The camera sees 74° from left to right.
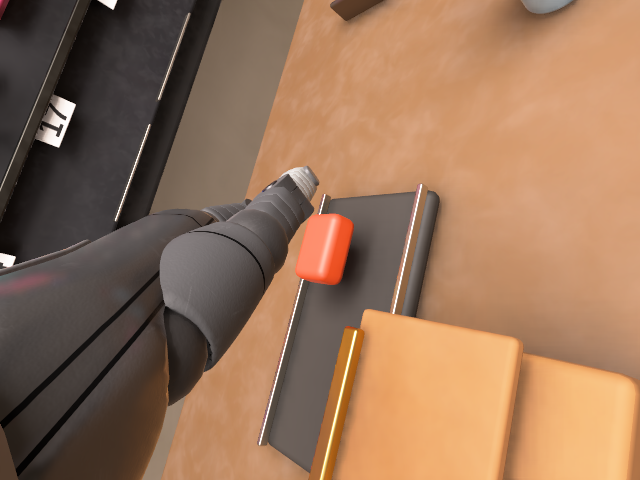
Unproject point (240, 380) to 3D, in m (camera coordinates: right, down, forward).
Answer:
(-0.096, 0.169, 0.509)

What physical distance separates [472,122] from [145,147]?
2.655 feet

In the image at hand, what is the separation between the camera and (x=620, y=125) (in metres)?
0.28

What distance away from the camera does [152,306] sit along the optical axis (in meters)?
0.07

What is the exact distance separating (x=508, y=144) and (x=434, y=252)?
104mm

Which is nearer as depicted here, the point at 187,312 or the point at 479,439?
the point at 187,312

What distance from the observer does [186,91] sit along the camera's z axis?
1029mm

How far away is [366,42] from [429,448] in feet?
1.55

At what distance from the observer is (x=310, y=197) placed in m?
0.14

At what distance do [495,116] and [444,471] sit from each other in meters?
0.27

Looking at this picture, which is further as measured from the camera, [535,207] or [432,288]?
[432,288]

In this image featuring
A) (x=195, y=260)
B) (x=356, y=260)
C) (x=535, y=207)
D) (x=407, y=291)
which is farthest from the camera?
(x=356, y=260)

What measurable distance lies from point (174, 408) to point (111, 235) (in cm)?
184.3

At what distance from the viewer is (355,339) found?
0.28 m

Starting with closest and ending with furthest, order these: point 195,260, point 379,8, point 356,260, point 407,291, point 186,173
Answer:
1. point 195,260
2. point 407,291
3. point 356,260
4. point 379,8
5. point 186,173

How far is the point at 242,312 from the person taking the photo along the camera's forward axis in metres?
0.09

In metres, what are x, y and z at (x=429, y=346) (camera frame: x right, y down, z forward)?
(0.064, 0.063, 0.249)

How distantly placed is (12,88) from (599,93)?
90.9 centimetres

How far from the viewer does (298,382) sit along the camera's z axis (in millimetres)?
406

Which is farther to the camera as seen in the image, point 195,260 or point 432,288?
point 432,288

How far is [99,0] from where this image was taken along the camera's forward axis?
0.82m

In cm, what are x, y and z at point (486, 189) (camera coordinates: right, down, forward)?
(13.3, -4.0, 34.0)

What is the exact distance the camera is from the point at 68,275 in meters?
0.06
